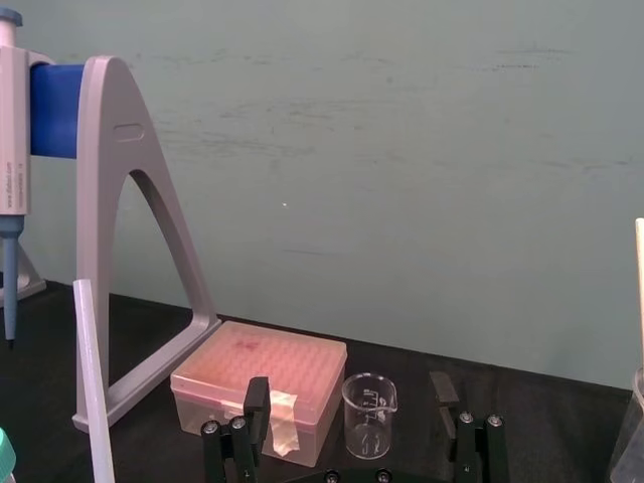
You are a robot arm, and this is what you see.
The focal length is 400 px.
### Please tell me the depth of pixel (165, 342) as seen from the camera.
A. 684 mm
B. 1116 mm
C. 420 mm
C.

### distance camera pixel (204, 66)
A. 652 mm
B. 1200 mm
A.

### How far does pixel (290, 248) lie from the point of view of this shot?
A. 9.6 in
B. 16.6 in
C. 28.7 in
C.

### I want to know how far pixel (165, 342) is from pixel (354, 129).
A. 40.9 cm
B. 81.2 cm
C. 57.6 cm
A.

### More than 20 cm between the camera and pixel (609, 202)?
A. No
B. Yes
B.

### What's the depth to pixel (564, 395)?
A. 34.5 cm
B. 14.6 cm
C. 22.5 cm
A.

